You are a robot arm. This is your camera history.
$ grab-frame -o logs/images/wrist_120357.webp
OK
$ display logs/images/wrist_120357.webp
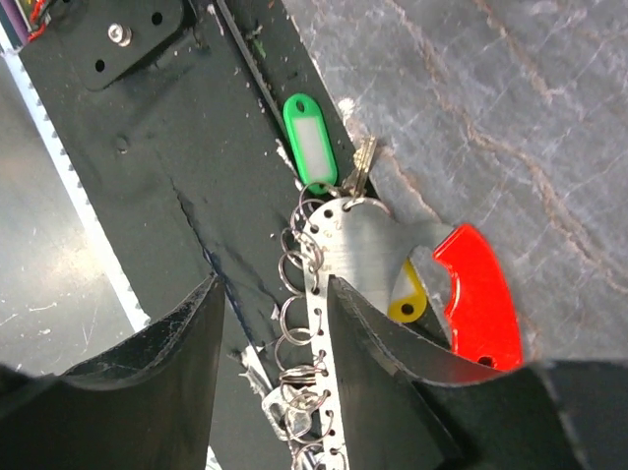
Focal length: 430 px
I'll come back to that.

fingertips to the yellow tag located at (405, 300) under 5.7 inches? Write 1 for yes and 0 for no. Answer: 1
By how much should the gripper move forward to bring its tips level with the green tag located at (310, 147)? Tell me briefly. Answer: 3.0 inches or so.
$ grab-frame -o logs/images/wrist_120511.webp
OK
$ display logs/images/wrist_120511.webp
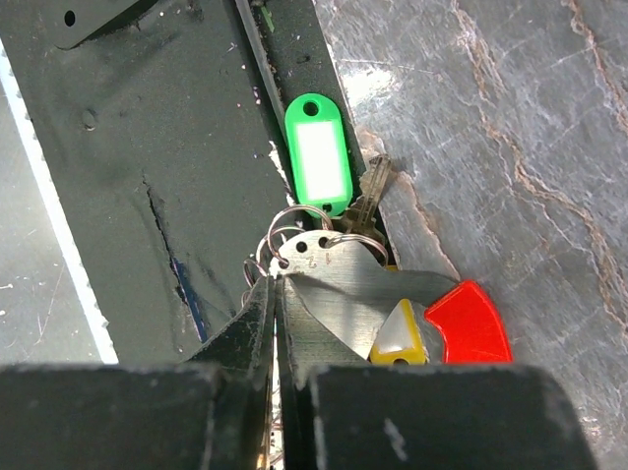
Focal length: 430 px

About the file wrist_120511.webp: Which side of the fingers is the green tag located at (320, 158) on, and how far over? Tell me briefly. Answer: 0.7 inches right, roughly.
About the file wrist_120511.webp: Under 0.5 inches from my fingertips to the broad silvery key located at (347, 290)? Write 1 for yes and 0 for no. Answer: 0
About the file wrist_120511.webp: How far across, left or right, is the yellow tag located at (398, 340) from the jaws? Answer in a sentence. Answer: My estimate is 1.6 inches right.
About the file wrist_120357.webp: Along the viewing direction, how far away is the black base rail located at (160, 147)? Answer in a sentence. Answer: The camera is 8.5 inches from the black base rail located at (160, 147).
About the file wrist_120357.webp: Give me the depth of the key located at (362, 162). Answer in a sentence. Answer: That's 7.4 inches.
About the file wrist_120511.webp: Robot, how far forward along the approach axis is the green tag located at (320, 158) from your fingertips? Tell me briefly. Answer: Looks like 1.6 inches.
